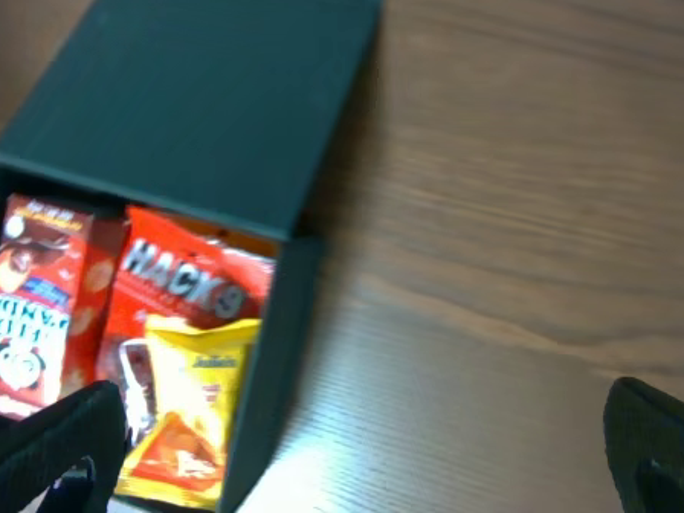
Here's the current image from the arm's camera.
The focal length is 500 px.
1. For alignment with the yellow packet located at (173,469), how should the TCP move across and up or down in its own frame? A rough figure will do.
11 centimeters to the left and 17 centimeters down
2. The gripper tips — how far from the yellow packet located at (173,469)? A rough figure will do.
Approximately 24 centimeters
